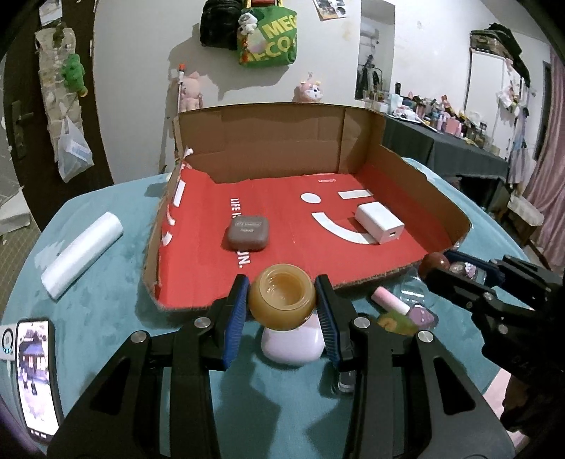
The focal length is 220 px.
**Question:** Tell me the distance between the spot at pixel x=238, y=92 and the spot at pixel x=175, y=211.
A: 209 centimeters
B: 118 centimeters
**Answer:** B

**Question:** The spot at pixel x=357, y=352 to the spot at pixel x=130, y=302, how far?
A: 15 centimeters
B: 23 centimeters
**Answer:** B

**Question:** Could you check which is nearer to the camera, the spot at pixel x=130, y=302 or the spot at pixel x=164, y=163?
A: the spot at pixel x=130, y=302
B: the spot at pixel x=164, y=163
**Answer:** A

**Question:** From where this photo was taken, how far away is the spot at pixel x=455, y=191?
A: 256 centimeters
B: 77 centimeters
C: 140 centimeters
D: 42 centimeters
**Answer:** D

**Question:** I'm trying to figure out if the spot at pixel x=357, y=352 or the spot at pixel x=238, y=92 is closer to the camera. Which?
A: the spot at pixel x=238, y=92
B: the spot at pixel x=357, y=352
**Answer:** B

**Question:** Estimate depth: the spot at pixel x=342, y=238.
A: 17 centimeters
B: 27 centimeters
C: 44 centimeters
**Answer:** B

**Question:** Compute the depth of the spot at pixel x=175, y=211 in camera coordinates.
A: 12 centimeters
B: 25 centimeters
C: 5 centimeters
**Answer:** B

